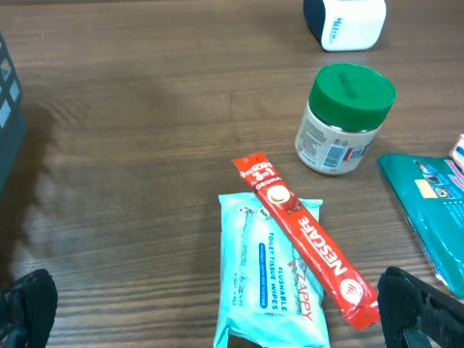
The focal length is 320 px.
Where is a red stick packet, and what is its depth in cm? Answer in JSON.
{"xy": [351, 291], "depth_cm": 19.9}
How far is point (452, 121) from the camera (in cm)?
36.5
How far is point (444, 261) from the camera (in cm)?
23.5
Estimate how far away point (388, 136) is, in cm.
34.4
